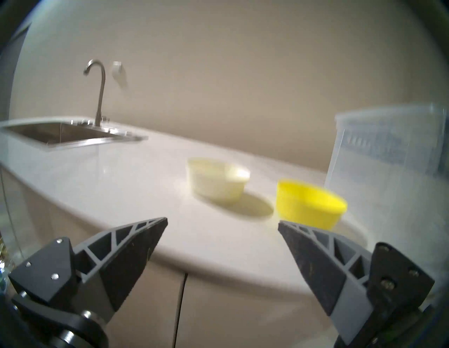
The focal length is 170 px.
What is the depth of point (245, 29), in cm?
98.9
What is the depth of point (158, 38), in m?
1.046
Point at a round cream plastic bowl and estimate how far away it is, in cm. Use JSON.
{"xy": [217, 180], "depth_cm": 25.7}
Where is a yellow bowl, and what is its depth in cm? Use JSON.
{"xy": [303, 203], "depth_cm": 23.4}
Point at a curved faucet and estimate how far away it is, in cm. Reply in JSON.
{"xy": [92, 62], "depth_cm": 56.1}
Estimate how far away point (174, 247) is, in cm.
16.2
